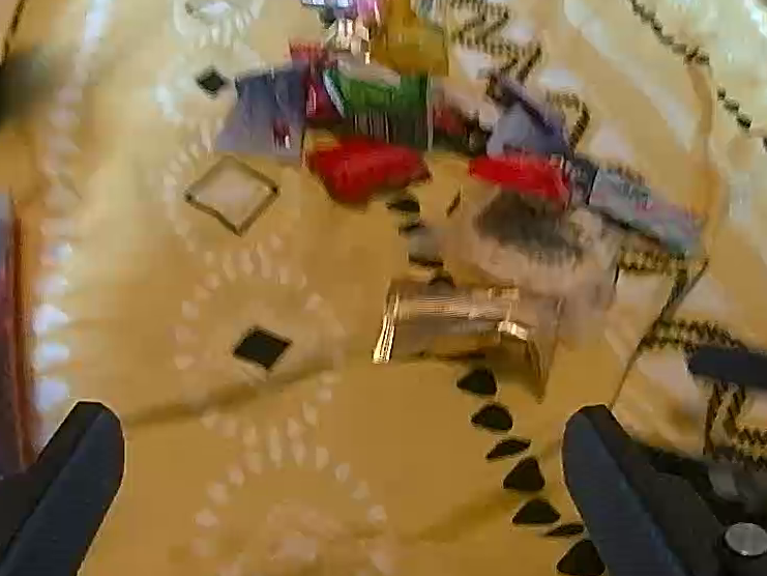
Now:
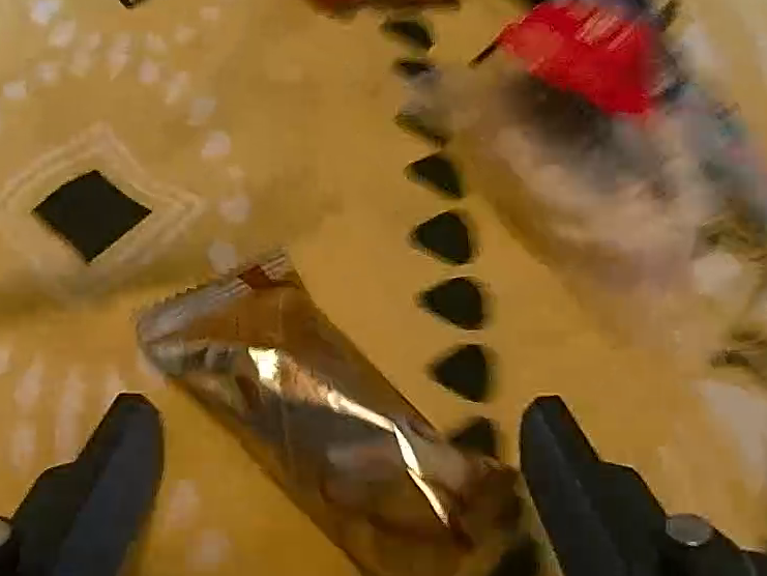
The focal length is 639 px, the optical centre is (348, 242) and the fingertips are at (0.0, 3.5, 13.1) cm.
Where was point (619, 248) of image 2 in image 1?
[559, 292]
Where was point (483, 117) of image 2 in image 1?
[461, 241]
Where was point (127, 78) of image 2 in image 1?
[256, 274]
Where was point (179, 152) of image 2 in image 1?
[296, 308]
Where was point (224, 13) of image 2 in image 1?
[295, 224]
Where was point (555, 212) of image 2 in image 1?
[512, 283]
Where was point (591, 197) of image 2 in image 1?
[534, 266]
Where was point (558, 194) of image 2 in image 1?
[512, 271]
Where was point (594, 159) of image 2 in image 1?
[534, 242]
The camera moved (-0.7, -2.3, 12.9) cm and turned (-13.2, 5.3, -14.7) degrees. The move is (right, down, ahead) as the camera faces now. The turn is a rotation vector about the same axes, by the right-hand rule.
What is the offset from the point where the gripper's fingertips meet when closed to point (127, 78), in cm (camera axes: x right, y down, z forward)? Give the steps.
Match in image 1: (256, 274)
Lens distortion: too large to triangulate
Depth by eye ~ 15.1 cm
Right of the camera ~ -5.6 cm
Down from the camera ~ -4.1 cm
From the fingertips = (right, down, depth) - fingertips = (-5.6, -4.1, 15.1) - (0.0, 3.5, 13.1) = (-5.6, -7.6, 2.0) cm
Between the fingers? no
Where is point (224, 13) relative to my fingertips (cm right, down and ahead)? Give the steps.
Match in image 1: (295, 224)
Lens distortion: too large to triangulate
Depth by eye ~ 17.2 cm
Right of the camera ~ -3.6 cm
Down from the camera ~ -6.5 cm
From the fingertips = (right, down, depth) - fingertips = (-3.6, -6.5, 17.2) - (0.0, 3.5, 13.1) = (-3.6, -10.0, 4.1) cm
Between the fingers? no
